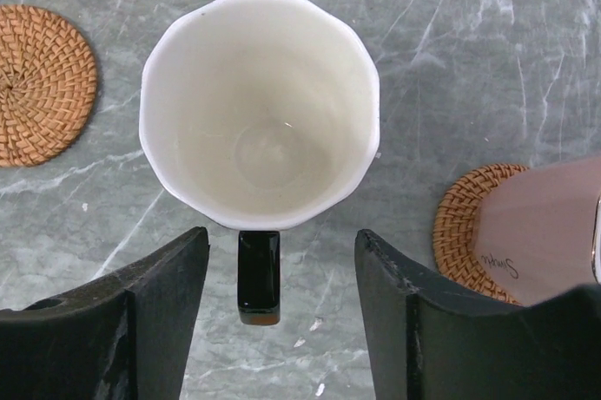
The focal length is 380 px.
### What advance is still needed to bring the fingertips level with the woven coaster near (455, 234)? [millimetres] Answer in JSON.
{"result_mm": 51}

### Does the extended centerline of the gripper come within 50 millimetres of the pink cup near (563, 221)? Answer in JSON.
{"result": false}

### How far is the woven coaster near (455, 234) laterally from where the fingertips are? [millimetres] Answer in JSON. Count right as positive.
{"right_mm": 107}

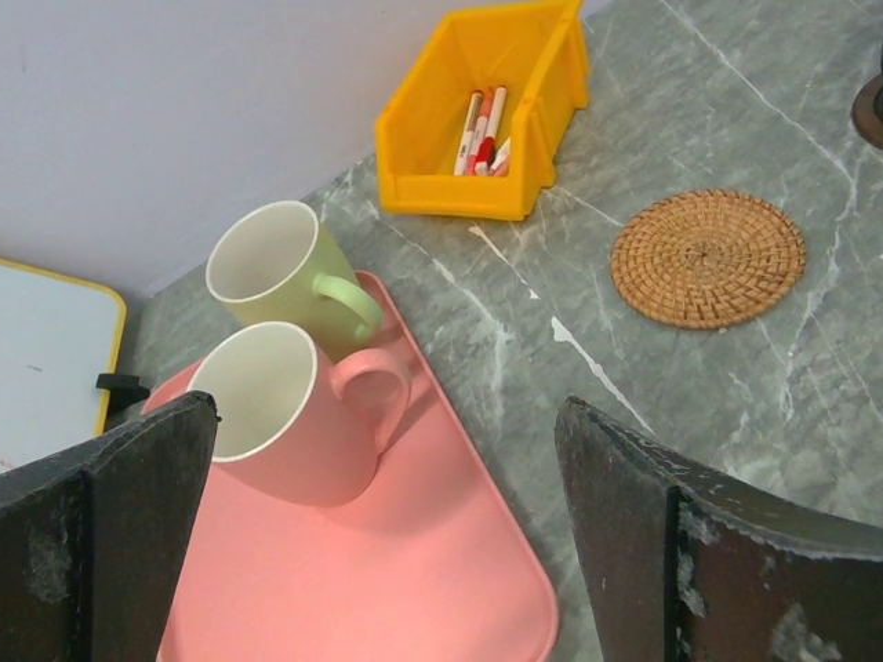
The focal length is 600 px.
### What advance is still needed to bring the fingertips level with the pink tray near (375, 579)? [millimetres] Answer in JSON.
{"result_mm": 22}

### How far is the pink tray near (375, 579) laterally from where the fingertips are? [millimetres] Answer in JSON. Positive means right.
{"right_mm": -11}

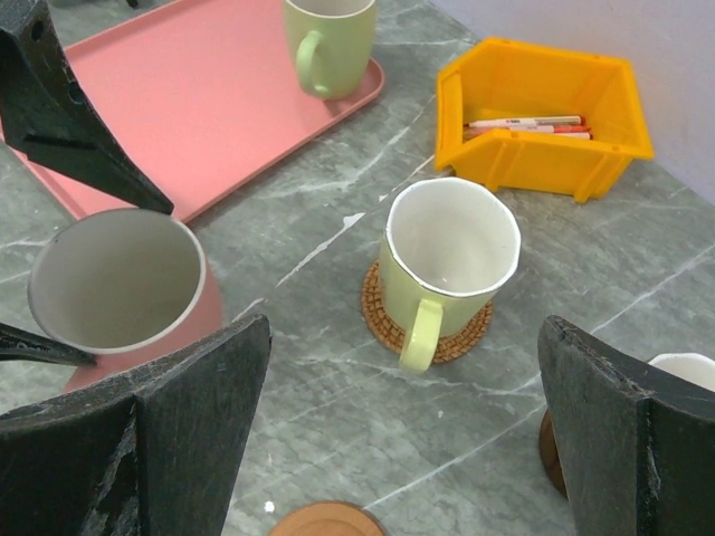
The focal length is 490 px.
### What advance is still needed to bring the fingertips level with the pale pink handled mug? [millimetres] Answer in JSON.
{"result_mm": 91}

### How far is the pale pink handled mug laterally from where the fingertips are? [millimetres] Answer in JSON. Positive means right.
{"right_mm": -170}

